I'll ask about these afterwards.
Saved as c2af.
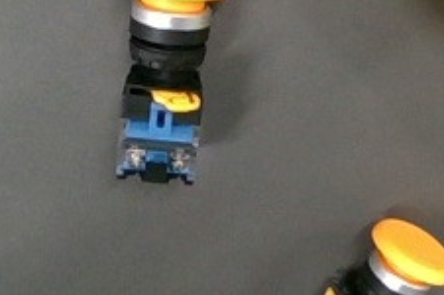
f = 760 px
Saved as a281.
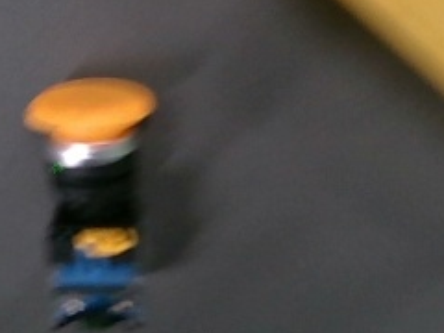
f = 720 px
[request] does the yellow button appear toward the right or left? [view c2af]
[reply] right
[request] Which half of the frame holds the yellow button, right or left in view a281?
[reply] left
